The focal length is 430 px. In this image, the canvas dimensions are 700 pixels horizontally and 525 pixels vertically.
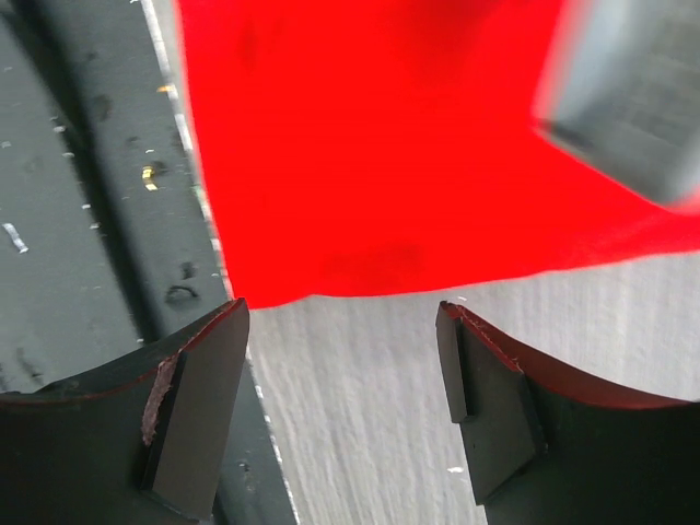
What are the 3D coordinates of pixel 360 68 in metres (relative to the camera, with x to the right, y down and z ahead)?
(0.003, -0.074, 0.163)

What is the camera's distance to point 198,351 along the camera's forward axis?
10.2 cm

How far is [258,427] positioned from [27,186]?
158mm

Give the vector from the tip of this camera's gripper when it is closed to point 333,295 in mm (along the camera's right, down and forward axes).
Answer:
(-6, -3, 47)

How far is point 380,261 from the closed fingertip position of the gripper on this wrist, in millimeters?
50

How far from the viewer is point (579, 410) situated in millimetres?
62

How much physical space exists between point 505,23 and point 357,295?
128mm

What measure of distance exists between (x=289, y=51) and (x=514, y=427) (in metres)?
0.14

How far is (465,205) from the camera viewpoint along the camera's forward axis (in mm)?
190

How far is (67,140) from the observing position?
0.16 meters

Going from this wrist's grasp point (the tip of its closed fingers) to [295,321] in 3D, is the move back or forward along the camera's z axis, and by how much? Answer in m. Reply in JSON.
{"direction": "forward", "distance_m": 0.050}

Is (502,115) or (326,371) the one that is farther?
(326,371)

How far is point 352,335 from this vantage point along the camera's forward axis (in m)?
0.21

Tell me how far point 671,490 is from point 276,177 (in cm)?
15.4

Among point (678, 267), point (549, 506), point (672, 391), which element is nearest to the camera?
point (549, 506)

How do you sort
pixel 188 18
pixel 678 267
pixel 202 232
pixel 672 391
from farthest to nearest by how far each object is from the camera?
pixel 672 391
pixel 678 267
pixel 202 232
pixel 188 18

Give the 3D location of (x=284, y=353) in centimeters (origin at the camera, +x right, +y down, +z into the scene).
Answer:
(-3.2, 4.4, 20.4)

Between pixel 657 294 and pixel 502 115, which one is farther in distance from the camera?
pixel 657 294

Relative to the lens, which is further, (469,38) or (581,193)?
(581,193)

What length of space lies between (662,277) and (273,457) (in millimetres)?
235

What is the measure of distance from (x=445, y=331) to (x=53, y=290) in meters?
0.16

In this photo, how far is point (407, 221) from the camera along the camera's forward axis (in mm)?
189

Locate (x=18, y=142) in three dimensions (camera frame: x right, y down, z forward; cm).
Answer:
(-12.2, -4.4, 15.5)

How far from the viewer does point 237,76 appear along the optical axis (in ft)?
0.51

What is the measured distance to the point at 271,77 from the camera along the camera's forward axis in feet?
0.52

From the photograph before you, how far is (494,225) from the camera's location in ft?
0.64

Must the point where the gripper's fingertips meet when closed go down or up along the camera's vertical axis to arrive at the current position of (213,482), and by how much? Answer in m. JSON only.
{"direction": "down", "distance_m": 0.042}
